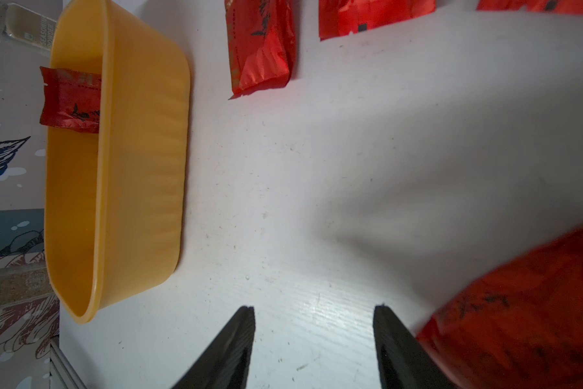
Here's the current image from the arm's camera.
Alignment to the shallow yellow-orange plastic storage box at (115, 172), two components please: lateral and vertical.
13.5 cm to the left and 3.3 cm up
